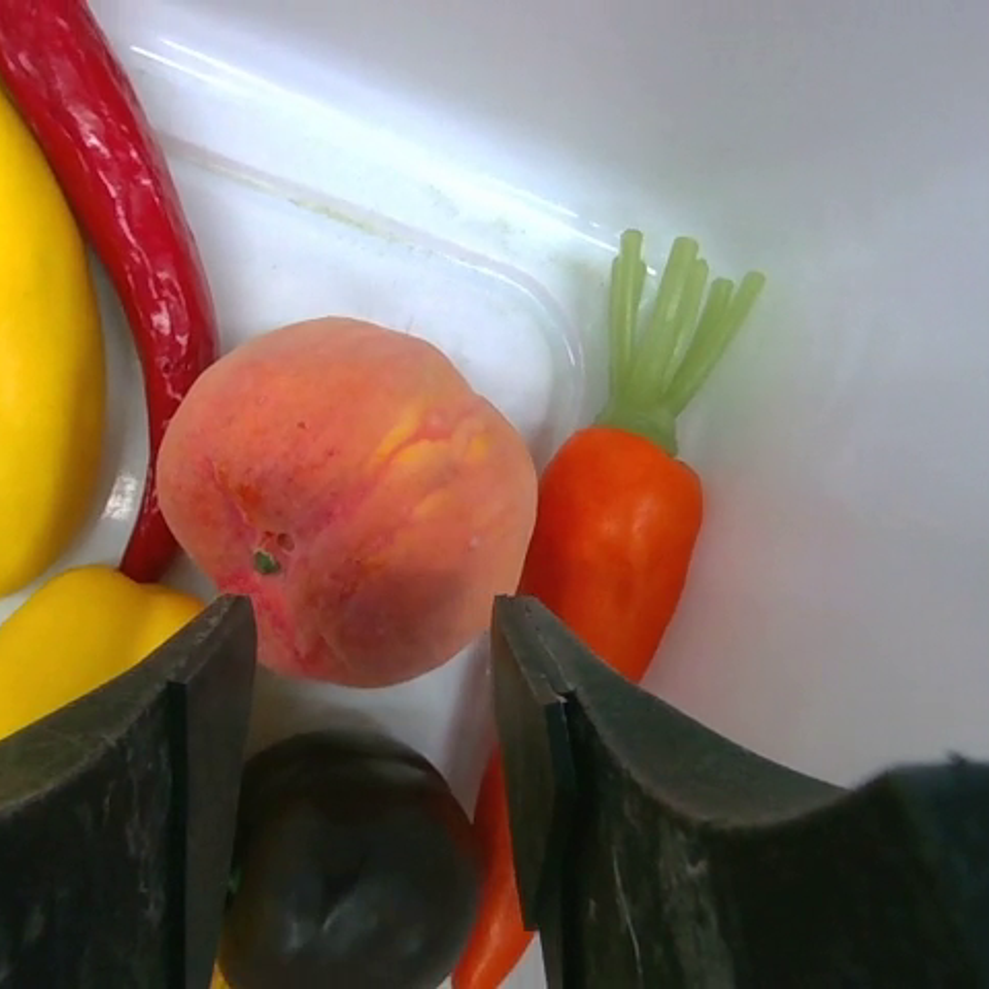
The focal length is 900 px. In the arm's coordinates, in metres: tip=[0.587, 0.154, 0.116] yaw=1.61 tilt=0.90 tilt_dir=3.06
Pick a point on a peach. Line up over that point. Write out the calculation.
Peach: at (349, 495)
Spot straight below the gripper: (369, 604)
Gap right in the picture ≈ -0.004 m
Gap up in the picture ≈ 0.019 m
Picture right, in the arm's axes = (cos(yaw), sin(yaw)) = (cos(1.61), sin(1.61)) = (-0.039, 0.999)
Picture up, in the arm's axes = (-sin(yaw), cos(yaw)) = (-0.999, -0.039)
Move = gap right * picture right + gap up * picture up = -0.004 * (-0.039, 0.999) + 0.019 * (-0.999, -0.039) = (-0.019, -0.005) m
New position = tip + move = (0.587, 0.154) + (-0.019, -0.005) = (0.568, 0.149) m
Length of the move = sqrt((-0.019)^2 + (-0.005)^2) = 0.01965 m
Already lined up (within 0.02 m)? 0.01965 < 0.02, so yes
